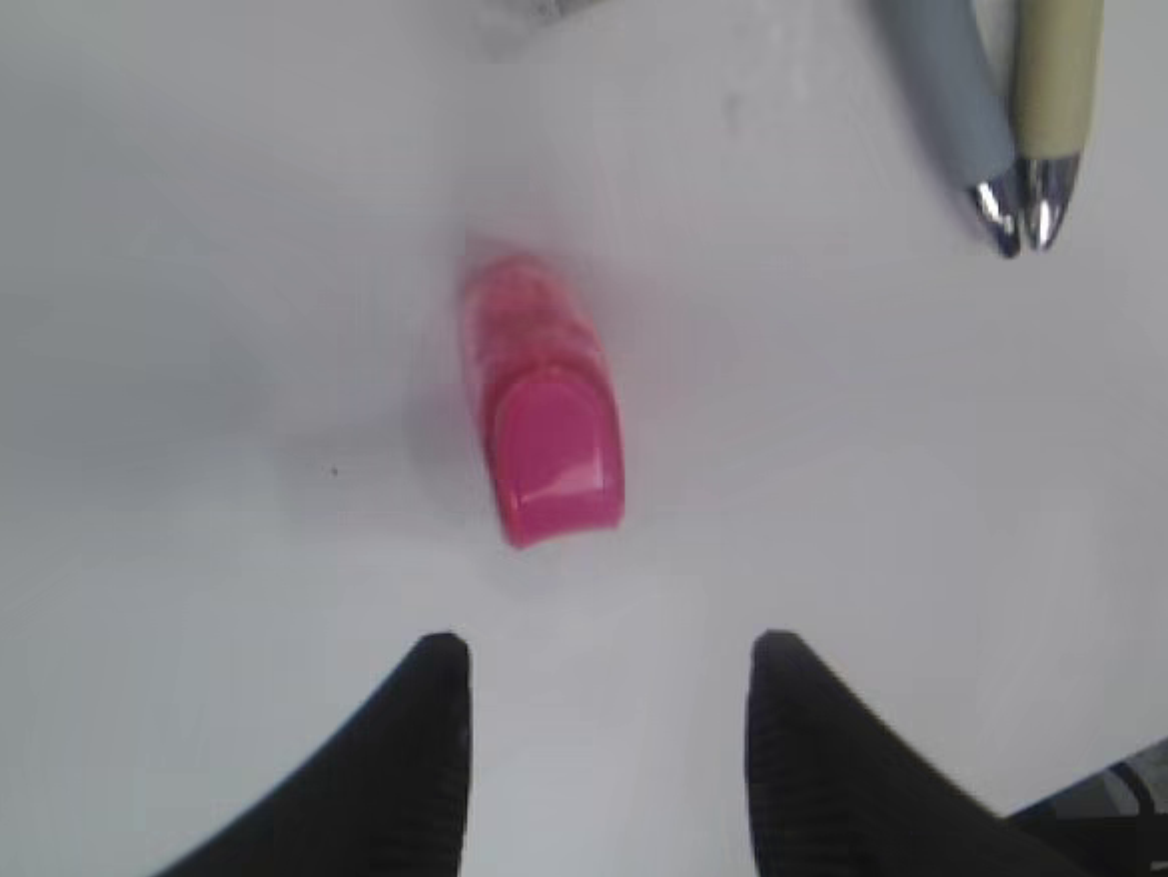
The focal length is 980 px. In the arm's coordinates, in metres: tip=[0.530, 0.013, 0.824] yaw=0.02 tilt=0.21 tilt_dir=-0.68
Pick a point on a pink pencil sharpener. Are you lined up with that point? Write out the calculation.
Pink pencil sharpener: pixel (544, 430)
Going straight down, the gripper lands at: (554, 465)
Error right in the picture: about -0.005 m
Error up in the picture: about 0.026 m
Picture right, in the arm's axes = (cos(yaw), sin(yaw)) = (cos(0.02), sin(0.02)) = (1.000, 0.020)
Picture up, in the arm's axes = (-sin(yaw), cos(yaw)) = (-0.020, 1.000)
Move = error right * picture right + error up * picture up = -0.005 * (1.000, 0.020) + 0.026 * (-0.020, 1.000) = (-0.006, 0.026) m
Target = tip + move = (0.530, 0.013) + (-0.006, 0.026) = (0.524, 0.039) m
Length of the move = sqrt((-0.006)^2 + 0.026^2) = 0.027 m
Lined up (within 0.02 m)? 0.027 >= 0.02, so no
